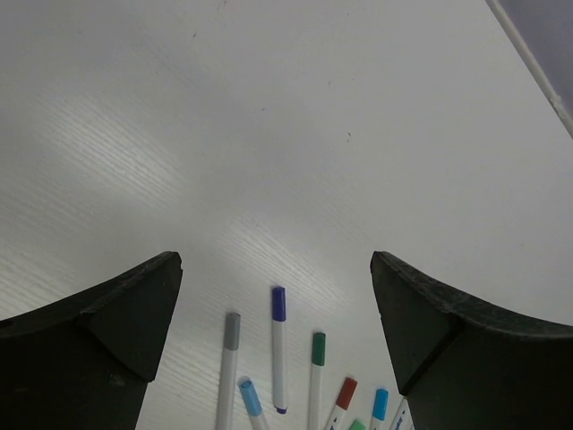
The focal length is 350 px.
Measured point to point, the pens at pixel (279, 306) and the grey cap at pixel (231, 331) are 49 mm apart.
The distance of point (157, 223) from point (365, 308) is about 231 mm.
From the viewpoint of this photo, point (211, 348) is 307 mm away.
Looking through the camera, the grey cap at pixel (231, 331) is about 310 mm away.
In this photo, of point (190, 111) and point (390, 133), the more distant one is point (390, 133).
